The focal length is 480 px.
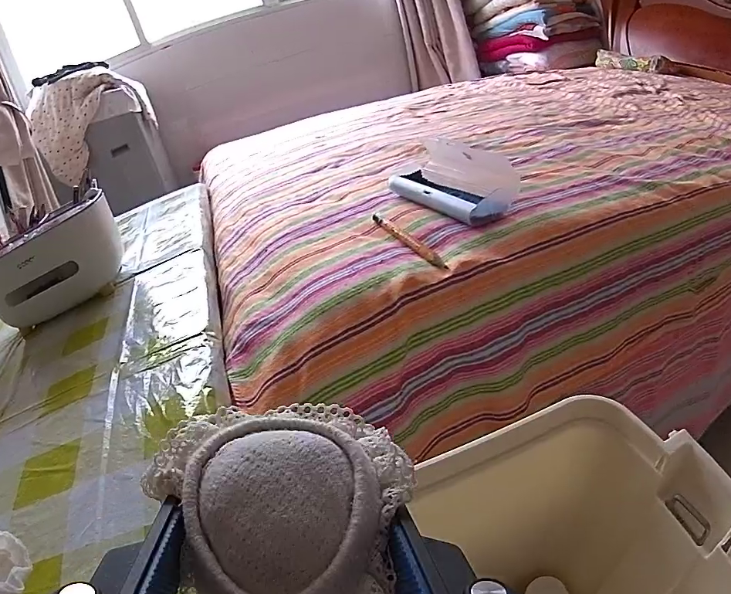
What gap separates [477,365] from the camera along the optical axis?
1.267 ft

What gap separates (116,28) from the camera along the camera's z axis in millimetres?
2141

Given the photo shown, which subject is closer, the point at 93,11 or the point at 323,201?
the point at 323,201

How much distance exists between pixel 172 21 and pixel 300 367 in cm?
275.2

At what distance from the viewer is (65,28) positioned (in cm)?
200.2

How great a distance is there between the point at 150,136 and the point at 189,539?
2.323 metres

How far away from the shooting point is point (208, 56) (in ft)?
7.858

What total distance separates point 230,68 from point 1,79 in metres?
1.377

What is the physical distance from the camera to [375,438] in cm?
11.4

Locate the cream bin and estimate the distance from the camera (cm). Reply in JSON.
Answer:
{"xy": [668, 553], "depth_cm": 17.7}

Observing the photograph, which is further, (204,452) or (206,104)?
(206,104)

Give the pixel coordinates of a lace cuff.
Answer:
(282,538)

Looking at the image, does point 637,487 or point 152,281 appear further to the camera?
point 152,281

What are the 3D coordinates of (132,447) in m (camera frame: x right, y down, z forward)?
(-0.153, 0.097, 0.275)

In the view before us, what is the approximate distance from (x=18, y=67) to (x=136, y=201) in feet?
3.977

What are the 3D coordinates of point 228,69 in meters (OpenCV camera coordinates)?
(-0.724, -1.352, 2.468)

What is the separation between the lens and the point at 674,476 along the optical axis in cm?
18.4

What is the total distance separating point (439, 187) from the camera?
511 millimetres

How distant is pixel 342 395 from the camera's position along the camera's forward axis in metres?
0.348
